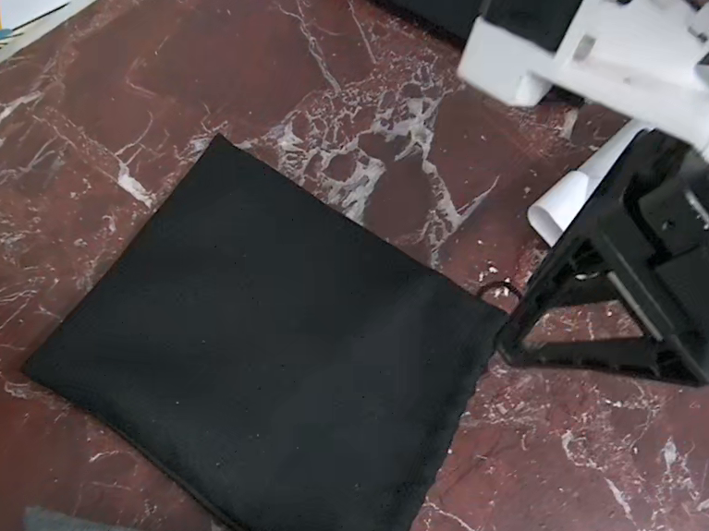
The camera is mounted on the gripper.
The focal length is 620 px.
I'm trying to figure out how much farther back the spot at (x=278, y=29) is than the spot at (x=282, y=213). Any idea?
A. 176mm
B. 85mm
B. 85mm
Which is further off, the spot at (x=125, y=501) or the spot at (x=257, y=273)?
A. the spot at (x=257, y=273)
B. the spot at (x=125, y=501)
A. the spot at (x=257, y=273)
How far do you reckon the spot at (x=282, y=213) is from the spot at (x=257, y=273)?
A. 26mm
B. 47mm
B. 47mm
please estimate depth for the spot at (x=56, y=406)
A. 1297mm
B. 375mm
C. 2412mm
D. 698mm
B. 375mm
